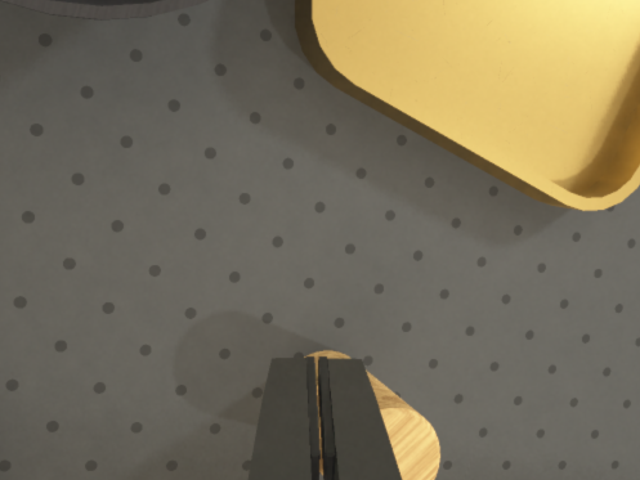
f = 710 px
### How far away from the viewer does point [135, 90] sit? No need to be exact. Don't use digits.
Eight inches

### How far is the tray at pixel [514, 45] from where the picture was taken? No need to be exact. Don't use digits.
Ten inches

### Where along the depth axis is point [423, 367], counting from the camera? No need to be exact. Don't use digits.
Ten inches

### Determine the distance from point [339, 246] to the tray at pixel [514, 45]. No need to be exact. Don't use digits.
Four inches

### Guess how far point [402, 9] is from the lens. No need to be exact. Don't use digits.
Nine inches

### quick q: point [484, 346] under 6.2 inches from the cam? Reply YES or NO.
NO

